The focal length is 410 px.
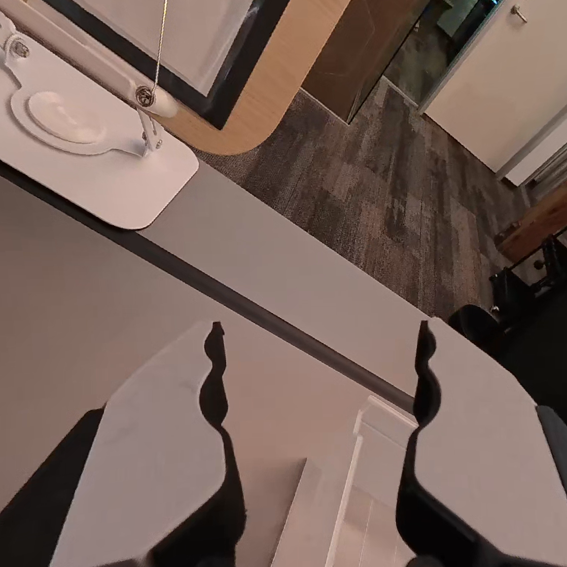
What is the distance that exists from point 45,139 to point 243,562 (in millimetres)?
394

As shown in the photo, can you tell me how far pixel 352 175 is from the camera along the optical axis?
7.650ft

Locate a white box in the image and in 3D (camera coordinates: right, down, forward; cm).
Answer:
(344, 506), at (3.6, 13.2, 22.0)

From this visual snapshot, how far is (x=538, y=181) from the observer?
422.3 cm

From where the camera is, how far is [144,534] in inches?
2.44

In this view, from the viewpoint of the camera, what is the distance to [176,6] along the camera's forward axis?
0.290 m

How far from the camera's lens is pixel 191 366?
10.4 cm

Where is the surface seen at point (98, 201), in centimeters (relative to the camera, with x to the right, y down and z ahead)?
(-16.2, -6.7, 40.3)

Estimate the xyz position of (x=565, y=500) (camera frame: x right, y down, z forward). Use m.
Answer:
(0.048, 0.037, 0.060)

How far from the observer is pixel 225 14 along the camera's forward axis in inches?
11.41

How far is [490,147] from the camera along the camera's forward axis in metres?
3.716

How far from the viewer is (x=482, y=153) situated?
376.1 cm
